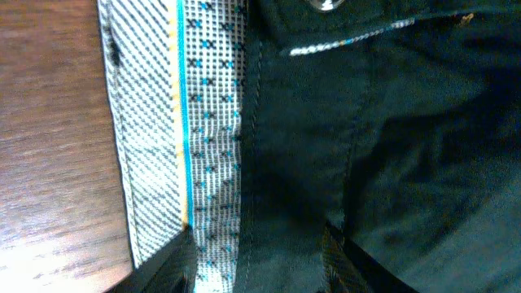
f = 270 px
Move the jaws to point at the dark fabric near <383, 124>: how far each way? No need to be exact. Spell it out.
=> fifty-three millimetres to the right / thirty-one millimetres up
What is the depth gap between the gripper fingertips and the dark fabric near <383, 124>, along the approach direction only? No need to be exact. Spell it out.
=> thirty-five millimetres
